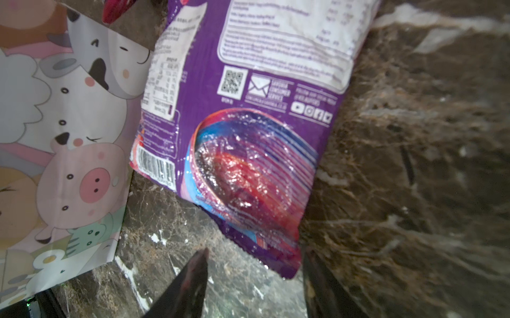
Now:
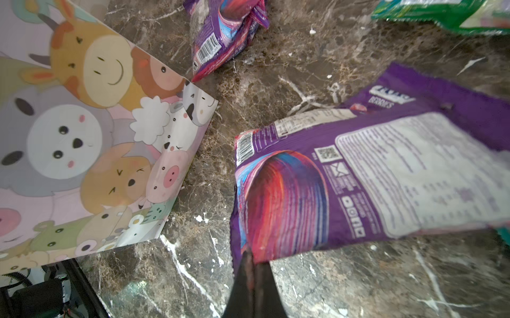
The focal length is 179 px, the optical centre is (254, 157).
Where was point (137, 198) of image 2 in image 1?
[27, 232]
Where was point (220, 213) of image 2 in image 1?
[180, 232]
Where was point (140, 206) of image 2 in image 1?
[43, 240]
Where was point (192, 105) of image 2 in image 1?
[100, 62]
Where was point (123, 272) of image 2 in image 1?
[86, 297]
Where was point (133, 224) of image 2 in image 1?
[45, 264]
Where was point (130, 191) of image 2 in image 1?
[2, 228]
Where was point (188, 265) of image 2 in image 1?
[150, 299]
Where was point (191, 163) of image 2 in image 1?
hidden
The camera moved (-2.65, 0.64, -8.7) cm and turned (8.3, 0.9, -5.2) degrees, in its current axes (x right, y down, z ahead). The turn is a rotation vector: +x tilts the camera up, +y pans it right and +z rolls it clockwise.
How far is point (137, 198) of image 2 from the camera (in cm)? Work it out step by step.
Same point in image 1: (27, 232)
Lens distortion: small
With the camera's turn undone = (27, 232) rotated by (-8.3, -0.9, 5.2) degrees = (-4, 243)
Parallax in x = -4 - 137 = -141 px
Pixels from centre = -4 - 254 = -258 px
Depth = (focal length * move right - pixels from centre * move ahead) / parallax = (179 * (-2.65) - (-258) * (-8.7)) / (-141) = (-474.35 - 2244.6) / (-141) = -2718.95 / (-141) = 19.3 cm
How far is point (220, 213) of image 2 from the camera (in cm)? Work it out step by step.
Same point in image 1: (180, 232)
Lens distortion: small
With the camera's turn undone = (180, 232) rotated by (-8.3, -0.9, 5.2) degrees = (163, 257)
Parallax in x = 163 - 220 = -57 px
Pixels from centre = 163 - 254 = -91 px
Depth = (focal length * move right - pixels from centre * move ahead) / parallax = (179 * (-2.65) - (-91) * (-8.7)) / (-57) = (-474.35 - 791.7) / (-57) = -1266.05 / (-57) = 22.2 cm
